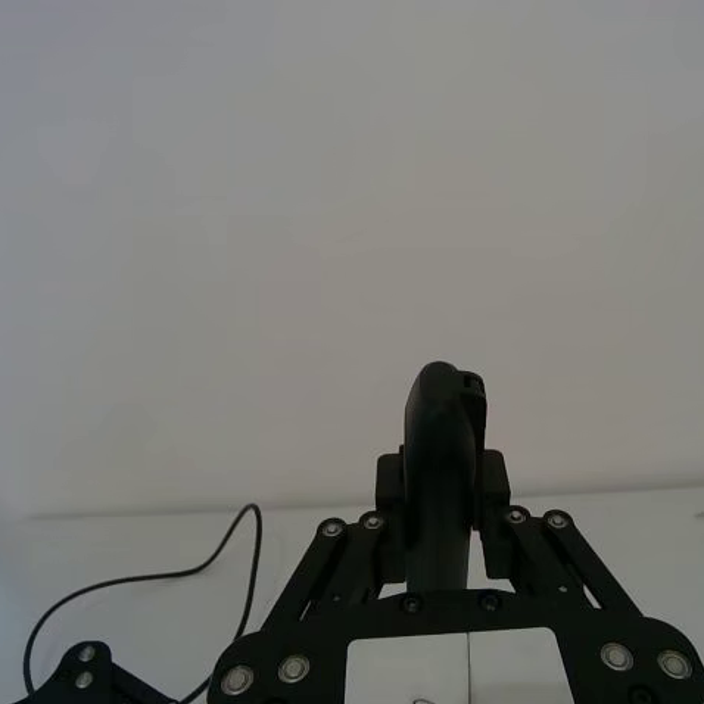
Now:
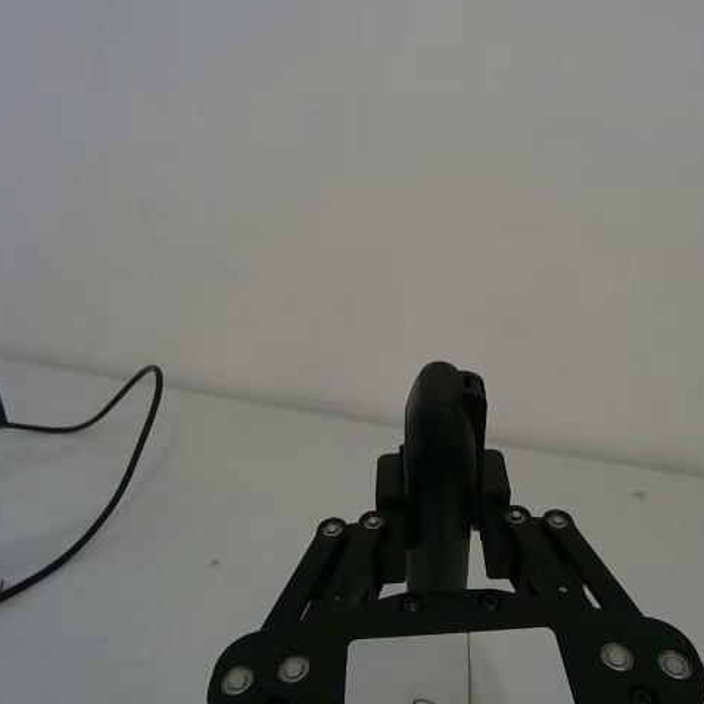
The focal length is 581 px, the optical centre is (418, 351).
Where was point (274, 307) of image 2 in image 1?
[336, 422]
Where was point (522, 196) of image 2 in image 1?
[515, 278]
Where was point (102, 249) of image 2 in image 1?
[186, 411]
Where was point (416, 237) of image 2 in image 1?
[436, 335]
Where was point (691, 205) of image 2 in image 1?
[666, 245]
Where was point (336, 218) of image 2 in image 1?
[366, 337]
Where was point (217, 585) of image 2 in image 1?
hidden
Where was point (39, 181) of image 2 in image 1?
[126, 371]
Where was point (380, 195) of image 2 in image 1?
[396, 309]
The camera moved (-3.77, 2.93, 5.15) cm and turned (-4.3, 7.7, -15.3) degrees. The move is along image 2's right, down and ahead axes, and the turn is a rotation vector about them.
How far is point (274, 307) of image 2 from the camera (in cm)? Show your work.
Match in image 1: (336, 422)
Lens distortion: small
Without the rotation = (336, 422) rotated by (4.3, -7.7, 15.3) degrees = (245, 345)
Shift in y = 345 − 307 = 38 px
Pixels from centre = 345 − 351 = -6 px
Depth = (focal length × move down − pixels from centre × move ahead) / shift = (581 × 2.93 − (-6) × 5.15) / 38 = (1702.33 − (-30.9)) / 38 = 1733.23 / 38 = 45.6 cm
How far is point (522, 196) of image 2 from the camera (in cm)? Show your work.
Match in image 1: (515, 278)
Lens distortion: small
Without the rotation = (515, 278) rotated by (4.3, -7.7, 15.3) degrees = (459, 253)
Shift in x = 459 − 522 = -63 px
Pixels from centre = 459 − 418 = 41 px
Depth = (focal length × move right − pixels from centre × move ahead) / shift = (581 × (-3.77) − 41 × 5.15) / (-63) = (-2190.37 − 211.15) / (-63) = -2401.52 / (-63) = 38.1 cm
